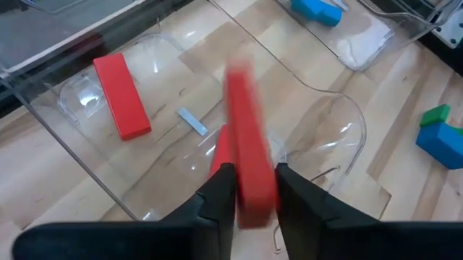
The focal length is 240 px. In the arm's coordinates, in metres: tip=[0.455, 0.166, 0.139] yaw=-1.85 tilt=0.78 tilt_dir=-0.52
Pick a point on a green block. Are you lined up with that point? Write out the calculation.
Green block: at (435, 115)
Spot straight below the gripper: (255, 172)
Offset right in the image ≈ 0.300 m
Offset up in the image ≈ 0.120 m
Image right, in the arm's axes = (cos(yaw), sin(yaw)) = (cos(-1.85), sin(-1.85)) = (-0.276, -0.961)
Image up, in the arm's axes = (-sin(yaw), cos(yaw)) = (0.961, -0.276)
Move = offset right · image right + offset up · image up = 0.300 · (-0.276, -0.961) + 0.120 · (0.961, -0.276) = (0.033, -0.321) m
Goal = tip + move = (0.455, 0.166) + (0.033, -0.321) = (0.488, -0.155) m
Length of the move = √(0.033² + (-0.321)²) = 0.323 m
Lined up (within 0.02 m)? 0.323 ≥ 0.02, so no
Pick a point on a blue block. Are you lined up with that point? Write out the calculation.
Blue block: at (439, 140)
Spot straight below the gripper: (255, 172)
Offset right in the image ≈ 0.289 m
Offset up in the image ≈ 0.083 m
Image right, in the arm's axes = (cos(yaw), sin(yaw)) = (cos(-1.85), sin(-1.85)) = (-0.276, -0.961)
Image up, in the arm's axes = (-sin(yaw), cos(yaw)) = (0.961, -0.276)
Move = offset right · image right + offset up · image up = 0.289 · (-0.276, -0.961) + 0.083 · (0.961, -0.276) = (0.000, -0.301) m
Goal = tip + move = (0.455, 0.166) + (0.000, -0.301) = (0.455, -0.135) m
Length of the move = √(0.000² + (-0.301)²) = 0.301 m
Lined up (within 0.02 m)? 0.301 ≥ 0.02, so no
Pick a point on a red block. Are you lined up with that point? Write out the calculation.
Red block: at (123, 97)
Spot straight below the gripper: (255, 172)
Offset right in the image ≈ -0.096 m
Offset up in the image ≈ 0.095 m
Image right, in the arm's axes = (cos(yaw), sin(yaw)) = (cos(-1.85), sin(-1.85)) = (-0.276, -0.961)
Image up, in the arm's axes = (-sin(yaw), cos(yaw)) = (0.961, -0.276)
Move = offset right · image right + offset up · image up = -0.096 · (-0.276, -0.961) + 0.095 · (0.961, -0.276) = (0.118, 0.066) m
Goal = tip + move = (0.455, 0.166) + (0.118, 0.066) = (0.573, 0.232) m
Length of the move = √(0.118² + 0.066²) = 0.135 m
Lined up (within 0.02 m)? 0.135 ≥ 0.02, so no
